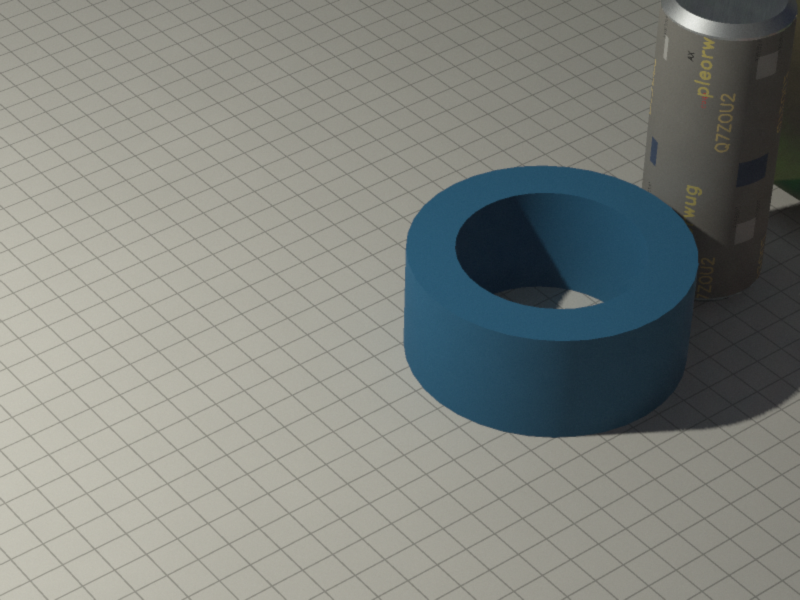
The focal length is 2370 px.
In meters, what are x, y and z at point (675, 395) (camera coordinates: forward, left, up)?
(0.935, -0.109, -0.038)

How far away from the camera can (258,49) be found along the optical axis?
44.51 inches

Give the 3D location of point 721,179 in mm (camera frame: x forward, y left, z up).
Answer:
(939, -127, 48)

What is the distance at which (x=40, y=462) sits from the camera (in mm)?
897

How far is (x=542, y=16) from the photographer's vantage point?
3.803 ft

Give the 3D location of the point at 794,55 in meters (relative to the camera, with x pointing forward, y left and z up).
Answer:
(1.118, -0.186, 0.115)

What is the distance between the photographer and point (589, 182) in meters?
0.965

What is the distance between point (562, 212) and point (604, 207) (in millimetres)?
19

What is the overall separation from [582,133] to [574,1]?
0.116 meters

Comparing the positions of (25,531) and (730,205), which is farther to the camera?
(730,205)

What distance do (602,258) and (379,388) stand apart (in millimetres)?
110

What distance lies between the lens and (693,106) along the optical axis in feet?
3.025

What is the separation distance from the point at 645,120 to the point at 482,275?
0.517 ft

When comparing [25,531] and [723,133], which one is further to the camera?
[723,133]

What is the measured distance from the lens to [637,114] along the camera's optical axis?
1.092m

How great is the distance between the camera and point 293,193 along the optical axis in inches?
40.87

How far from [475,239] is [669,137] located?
8.8 cm

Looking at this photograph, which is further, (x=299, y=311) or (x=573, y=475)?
(x=299, y=311)

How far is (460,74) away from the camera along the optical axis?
111.6 cm

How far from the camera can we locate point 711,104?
3.013 ft

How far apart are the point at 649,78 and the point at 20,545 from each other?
410mm
